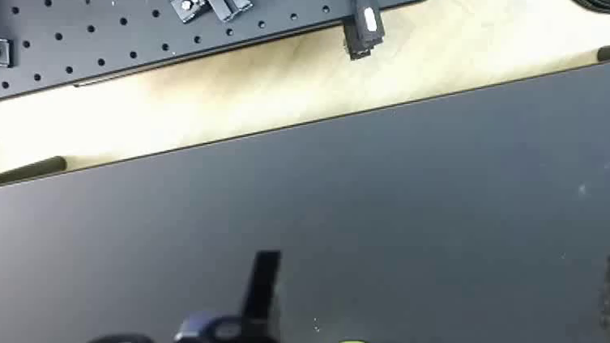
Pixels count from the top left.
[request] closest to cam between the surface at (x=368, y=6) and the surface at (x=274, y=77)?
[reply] the surface at (x=368, y=6)
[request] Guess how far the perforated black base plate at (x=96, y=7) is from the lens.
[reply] ~576 mm
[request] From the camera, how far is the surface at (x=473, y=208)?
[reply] ~603 mm
